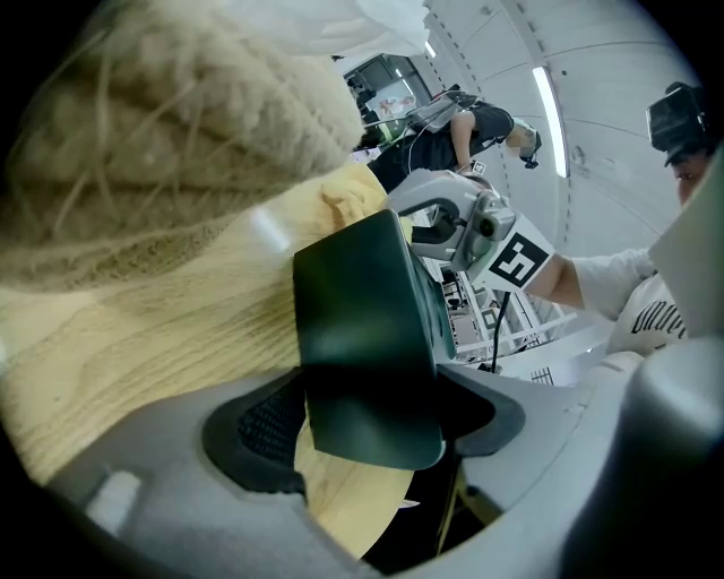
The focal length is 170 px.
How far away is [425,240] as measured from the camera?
0.640 feet
